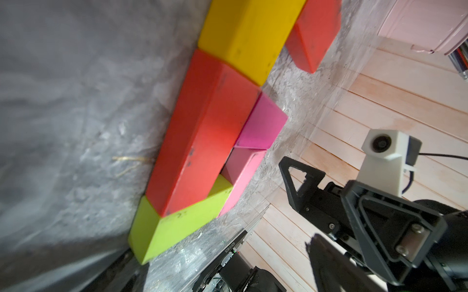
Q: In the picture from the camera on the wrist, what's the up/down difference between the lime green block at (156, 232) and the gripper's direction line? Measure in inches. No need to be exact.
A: up: 1 inch
